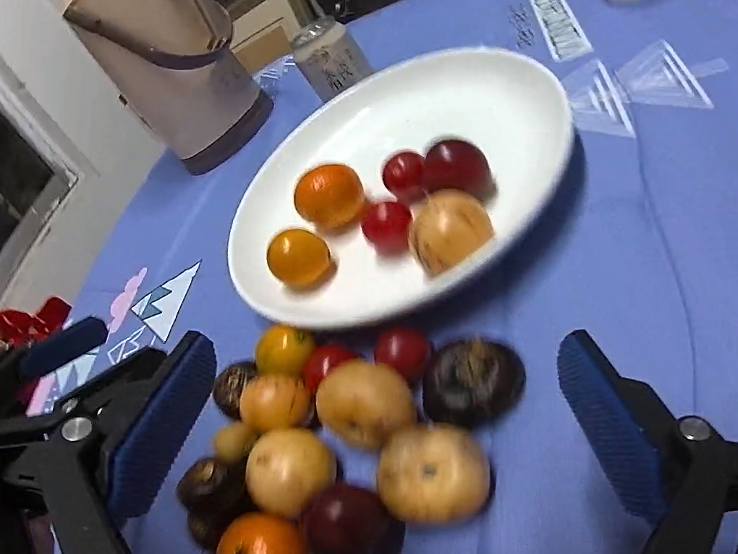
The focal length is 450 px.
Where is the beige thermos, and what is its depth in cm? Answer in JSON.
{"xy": [161, 43], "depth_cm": 45.3}
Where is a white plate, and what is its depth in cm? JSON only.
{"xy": [465, 94], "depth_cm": 34.3}
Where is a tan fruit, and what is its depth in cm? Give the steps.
Location: (451, 232)
Edges: (413, 250), (482, 205)
Apparent size = √((482 − 413)² + (250 − 205)²) = 82 px
True size ≈ 4.0 cm
Depth = focal length × true size / apparent size = 450 × 4.0 / 82 = 22.0 cm
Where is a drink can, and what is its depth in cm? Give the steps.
Location: (331, 58)
Edges: (301, 73), (352, 38)
Apparent size = √((352 − 301)² + (73 − 38)²) = 62 px
True size ≈ 6.2 cm
Depth = focal length × true size / apparent size = 450 × 6.2 / 62 = 45.0 cm
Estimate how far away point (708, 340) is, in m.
0.147
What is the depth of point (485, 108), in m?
0.321
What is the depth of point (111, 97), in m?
1.375
